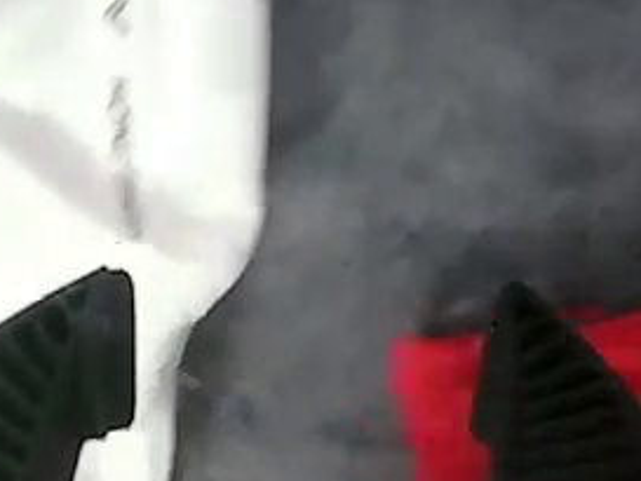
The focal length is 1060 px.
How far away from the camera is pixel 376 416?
0.670 feet

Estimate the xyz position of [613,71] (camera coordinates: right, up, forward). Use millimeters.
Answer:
(51, 30, 188)

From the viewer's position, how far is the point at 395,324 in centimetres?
19.9

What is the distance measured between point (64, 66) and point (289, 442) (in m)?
0.082

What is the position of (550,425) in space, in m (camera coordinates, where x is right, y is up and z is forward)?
(0.022, -0.017, 0.106)

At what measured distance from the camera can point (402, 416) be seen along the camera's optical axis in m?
0.205

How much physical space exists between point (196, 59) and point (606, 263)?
8.4 cm

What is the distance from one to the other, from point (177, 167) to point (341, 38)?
0.036m

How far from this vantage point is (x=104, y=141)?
0.576ft

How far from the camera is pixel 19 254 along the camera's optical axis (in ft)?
0.593

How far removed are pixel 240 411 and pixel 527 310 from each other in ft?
0.288

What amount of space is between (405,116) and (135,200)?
1.94 inches

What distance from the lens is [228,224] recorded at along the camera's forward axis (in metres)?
0.182

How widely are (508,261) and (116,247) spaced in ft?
0.232

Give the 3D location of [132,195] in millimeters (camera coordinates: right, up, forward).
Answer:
(-32, 7, 178)

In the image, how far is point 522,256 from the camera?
0.197m

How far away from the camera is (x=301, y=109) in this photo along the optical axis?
7.23 inches

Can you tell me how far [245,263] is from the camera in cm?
18.9

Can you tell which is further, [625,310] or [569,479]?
[625,310]
